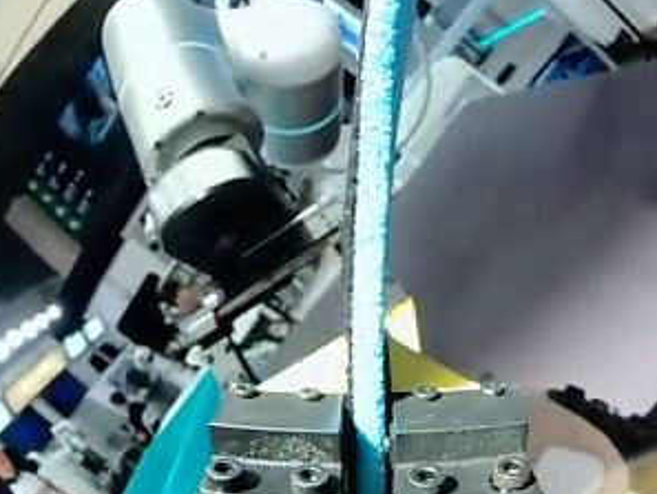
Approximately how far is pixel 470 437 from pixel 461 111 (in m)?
0.99

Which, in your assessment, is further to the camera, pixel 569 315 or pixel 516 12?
pixel 516 12

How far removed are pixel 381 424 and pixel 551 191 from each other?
416 mm

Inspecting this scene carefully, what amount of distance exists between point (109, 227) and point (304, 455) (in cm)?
613.3

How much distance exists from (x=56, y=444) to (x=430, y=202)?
578.8cm

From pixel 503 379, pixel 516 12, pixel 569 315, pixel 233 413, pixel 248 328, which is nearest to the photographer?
pixel 233 413

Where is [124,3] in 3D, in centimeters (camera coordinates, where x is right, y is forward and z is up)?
(-19.1, 35.4, 21.0)

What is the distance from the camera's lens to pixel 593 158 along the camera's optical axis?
0.39 m

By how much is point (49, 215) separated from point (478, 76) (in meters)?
5.59

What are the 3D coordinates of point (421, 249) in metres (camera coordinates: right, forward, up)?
(0.136, 0.682, -0.005)

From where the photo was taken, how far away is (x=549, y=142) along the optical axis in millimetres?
496

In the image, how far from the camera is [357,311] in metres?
0.09

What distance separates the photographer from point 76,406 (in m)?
5.02

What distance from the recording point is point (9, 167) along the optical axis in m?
4.96

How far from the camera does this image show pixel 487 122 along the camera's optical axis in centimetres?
75.2

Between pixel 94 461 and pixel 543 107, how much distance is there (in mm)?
5908

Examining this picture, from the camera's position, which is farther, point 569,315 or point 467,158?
point 467,158

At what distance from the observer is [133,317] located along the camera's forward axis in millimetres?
5530

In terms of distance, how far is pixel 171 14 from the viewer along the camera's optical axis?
34.1 cm

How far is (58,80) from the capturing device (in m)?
4.85

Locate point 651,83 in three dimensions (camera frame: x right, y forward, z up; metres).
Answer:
(0.309, 0.350, 0.145)

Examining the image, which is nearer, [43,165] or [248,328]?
[248,328]

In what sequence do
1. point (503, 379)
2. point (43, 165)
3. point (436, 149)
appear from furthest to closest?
1. point (43, 165)
2. point (436, 149)
3. point (503, 379)
